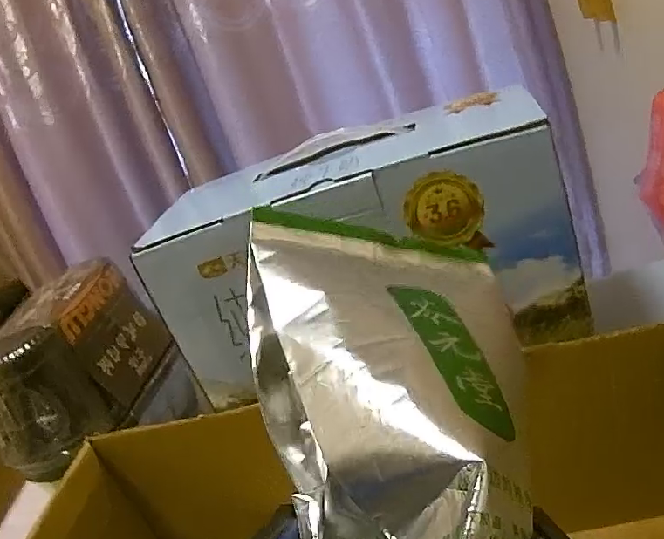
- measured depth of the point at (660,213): 40.2 centimeters
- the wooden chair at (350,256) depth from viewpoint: Wooden chair not visible
